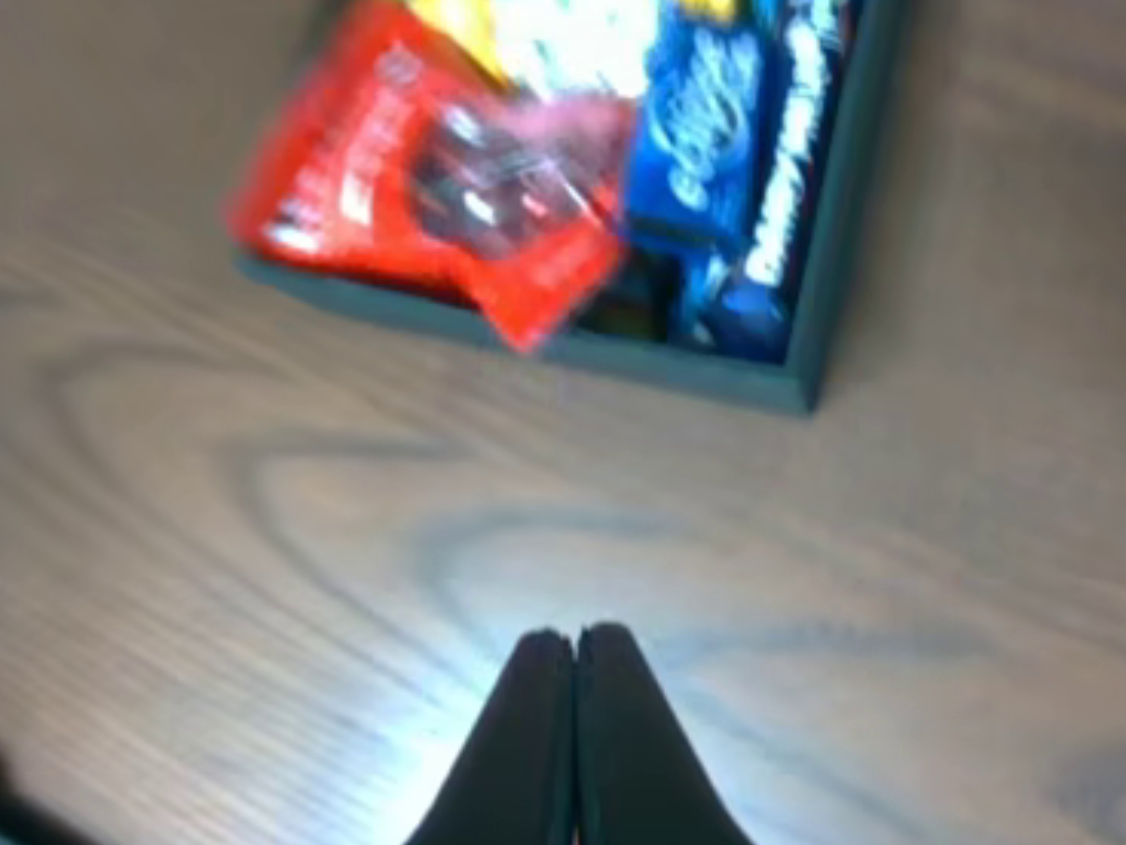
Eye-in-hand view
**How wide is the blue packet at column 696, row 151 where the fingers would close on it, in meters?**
0.039 m

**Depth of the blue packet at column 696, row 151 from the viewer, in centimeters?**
30.6 cm

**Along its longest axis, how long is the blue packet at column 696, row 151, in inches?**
3.0 in

